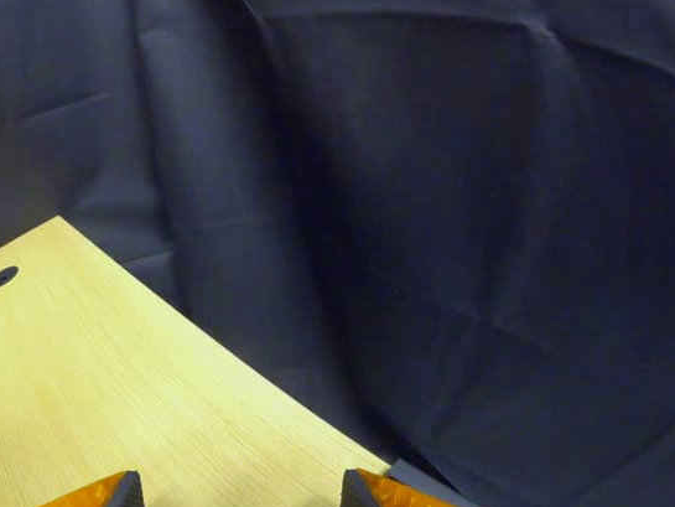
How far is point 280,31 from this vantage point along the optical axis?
0.400 metres

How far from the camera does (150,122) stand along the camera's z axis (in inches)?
22.14

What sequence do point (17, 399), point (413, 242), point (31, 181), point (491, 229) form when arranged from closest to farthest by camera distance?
1. point (17, 399)
2. point (491, 229)
3. point (413, 242)
4. point (31, 181)

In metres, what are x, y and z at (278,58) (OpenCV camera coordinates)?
(-0.054, -0.269, 0.428)

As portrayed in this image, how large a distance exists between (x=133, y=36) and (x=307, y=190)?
403 millimetres

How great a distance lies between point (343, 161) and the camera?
0.454 metres

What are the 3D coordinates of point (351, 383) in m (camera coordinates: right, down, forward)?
(0.033, 0.267, 0.699)

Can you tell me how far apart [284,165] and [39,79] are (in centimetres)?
41.6

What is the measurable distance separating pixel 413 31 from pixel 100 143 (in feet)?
1.741

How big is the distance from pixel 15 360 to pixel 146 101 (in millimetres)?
480

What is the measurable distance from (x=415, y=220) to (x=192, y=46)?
1.344ft

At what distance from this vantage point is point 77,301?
1.159ft

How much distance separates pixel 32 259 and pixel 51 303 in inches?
6.43

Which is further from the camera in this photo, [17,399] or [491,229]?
[491,229]

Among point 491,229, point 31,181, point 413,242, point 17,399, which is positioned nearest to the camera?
point 17,399

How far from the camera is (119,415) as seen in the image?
228 mm

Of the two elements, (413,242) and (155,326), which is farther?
(413,242)

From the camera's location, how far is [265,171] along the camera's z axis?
1.840 ft

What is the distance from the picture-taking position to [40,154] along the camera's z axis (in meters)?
0.494

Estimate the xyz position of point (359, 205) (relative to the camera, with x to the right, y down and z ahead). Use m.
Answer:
(0.028, -0.066, 0.476)

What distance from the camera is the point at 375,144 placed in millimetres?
409

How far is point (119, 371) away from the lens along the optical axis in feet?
0.877

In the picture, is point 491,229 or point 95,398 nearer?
point 95,398
